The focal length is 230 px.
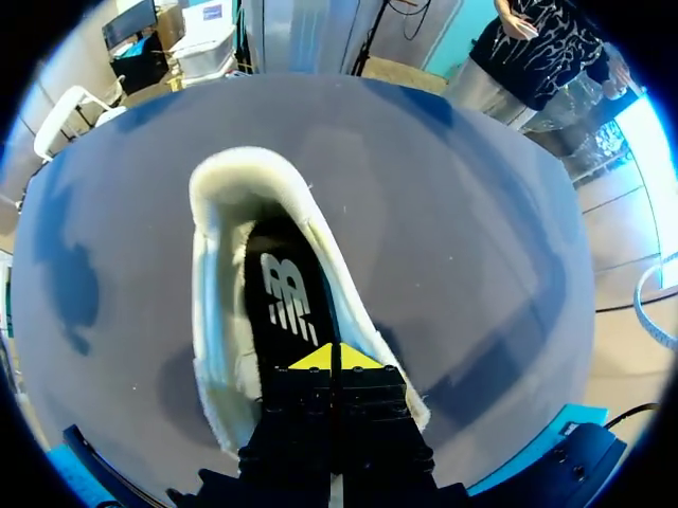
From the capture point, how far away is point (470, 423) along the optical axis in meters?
0.17

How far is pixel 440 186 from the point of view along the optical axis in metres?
0.23

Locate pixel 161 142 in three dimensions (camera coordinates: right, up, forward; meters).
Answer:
(-0.214, 0.142, 0.181)

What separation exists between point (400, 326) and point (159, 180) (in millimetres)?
286

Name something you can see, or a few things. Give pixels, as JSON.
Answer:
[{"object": "black insole", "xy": [281, 297]}]

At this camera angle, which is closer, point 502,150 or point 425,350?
point 425,350

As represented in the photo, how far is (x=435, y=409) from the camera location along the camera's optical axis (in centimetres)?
17.3

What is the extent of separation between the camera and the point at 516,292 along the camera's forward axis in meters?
0.22

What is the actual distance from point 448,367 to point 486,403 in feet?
0.32

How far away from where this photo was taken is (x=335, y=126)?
220 mm

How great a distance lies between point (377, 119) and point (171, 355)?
1.102 feet

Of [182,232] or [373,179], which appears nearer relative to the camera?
[182,232]

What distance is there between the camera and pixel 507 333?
0.21m

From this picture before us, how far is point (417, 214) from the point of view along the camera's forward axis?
212 mm

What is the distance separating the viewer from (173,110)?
0.631ft

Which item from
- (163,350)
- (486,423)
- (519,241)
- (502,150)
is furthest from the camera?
(502,150)

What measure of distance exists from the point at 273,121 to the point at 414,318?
252mm

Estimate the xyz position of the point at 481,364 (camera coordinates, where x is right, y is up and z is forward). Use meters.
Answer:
(0.161, -0.118, 0.192)
